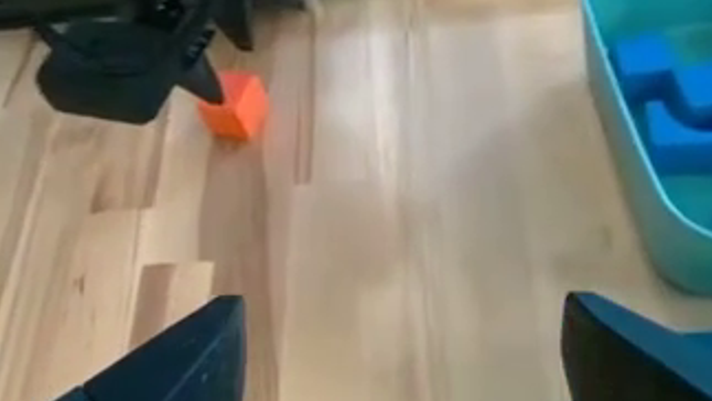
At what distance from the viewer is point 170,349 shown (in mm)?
85

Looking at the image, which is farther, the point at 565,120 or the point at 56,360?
the point at 565,120

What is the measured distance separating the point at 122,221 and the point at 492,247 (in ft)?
0.74

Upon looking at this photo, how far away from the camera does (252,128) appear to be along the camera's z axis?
457 millimetres

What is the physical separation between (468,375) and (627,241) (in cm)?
11.3

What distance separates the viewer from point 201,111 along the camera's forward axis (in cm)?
44.7

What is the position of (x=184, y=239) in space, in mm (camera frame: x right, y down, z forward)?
(-103, 23, 426)

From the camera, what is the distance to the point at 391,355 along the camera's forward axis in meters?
0.37

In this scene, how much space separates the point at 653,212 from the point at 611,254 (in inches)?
2.27

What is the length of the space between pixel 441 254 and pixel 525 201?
5.8 cm

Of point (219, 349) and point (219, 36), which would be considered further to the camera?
point (219, 36)

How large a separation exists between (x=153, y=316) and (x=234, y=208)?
0.261ft

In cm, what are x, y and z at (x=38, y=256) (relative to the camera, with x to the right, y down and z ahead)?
(-19.5, 3.5, 43.5)

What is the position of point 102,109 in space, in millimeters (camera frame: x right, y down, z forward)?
(-115, -42, 323)

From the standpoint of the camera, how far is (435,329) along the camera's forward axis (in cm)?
37.4

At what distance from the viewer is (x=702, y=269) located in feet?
1.08

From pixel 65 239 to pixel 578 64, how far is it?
340mm

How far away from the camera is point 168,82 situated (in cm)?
31.8

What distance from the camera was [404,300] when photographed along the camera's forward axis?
0.39m

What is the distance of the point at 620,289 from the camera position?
37.0cm

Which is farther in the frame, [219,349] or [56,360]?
[56,360]

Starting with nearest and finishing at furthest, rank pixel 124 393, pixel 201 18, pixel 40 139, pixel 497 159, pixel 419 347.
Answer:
pixel 124 393
pixel 201 18
pixel 419 347
pixel 497 159
pixel 40 139

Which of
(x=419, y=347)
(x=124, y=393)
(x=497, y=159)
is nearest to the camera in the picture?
(x=124, y=393)
